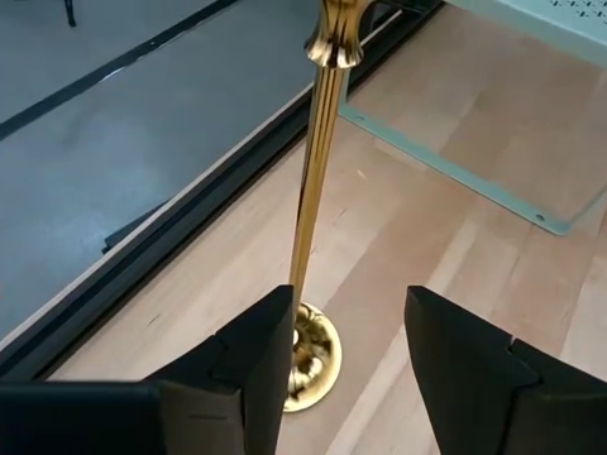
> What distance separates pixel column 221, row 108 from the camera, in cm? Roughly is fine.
158 cm
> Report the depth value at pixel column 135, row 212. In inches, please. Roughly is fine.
50 in
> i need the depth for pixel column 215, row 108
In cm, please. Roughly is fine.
157 cm
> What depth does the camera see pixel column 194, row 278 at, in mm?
266 mm
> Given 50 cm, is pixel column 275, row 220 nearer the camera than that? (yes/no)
Yes
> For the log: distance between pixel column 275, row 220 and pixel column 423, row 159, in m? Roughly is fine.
0.14 m
